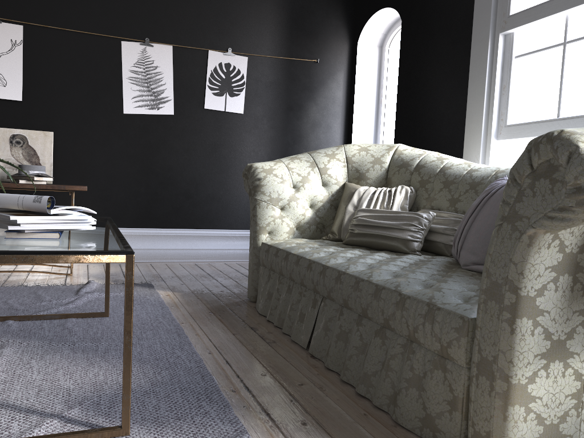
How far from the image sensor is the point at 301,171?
3500 mm

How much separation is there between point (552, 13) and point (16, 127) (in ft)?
13.9

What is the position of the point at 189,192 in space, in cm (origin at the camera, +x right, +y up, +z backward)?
(-102, 36, -503)

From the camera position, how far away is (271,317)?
2.91m

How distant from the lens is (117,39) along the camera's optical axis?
4661mm

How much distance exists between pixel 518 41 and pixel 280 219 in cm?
199

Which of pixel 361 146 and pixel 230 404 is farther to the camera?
pixel 361 146

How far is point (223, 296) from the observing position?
3.53 m

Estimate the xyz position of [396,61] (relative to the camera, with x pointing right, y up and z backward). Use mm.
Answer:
(1111, 1791, -5396)

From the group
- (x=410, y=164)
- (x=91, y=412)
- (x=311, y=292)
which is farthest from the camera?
(x=410, y=164)

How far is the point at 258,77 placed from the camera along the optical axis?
17.0ft

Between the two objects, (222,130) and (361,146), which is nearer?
(361,146)

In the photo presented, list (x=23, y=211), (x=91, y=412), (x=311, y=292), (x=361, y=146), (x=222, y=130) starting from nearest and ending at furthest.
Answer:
1. (x=91, y=412)
2. (x=23, y=211)
3. (x=311, y=292)
4. (x=361, y=146)
5. (x=222, y=130)

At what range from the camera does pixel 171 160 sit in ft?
16.2

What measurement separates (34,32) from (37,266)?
6.68ft

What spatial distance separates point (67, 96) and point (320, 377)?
372 centimetres

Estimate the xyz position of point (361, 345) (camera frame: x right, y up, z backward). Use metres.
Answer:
(0.28, -0.47, -2.02)

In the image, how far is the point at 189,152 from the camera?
4998 millimetres

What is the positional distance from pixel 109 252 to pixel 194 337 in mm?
1197

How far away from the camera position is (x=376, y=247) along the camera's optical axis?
2.87 meters

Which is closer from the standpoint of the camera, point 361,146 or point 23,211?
point 23,211

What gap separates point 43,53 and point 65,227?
11.5 feet

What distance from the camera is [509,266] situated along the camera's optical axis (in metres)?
1.32
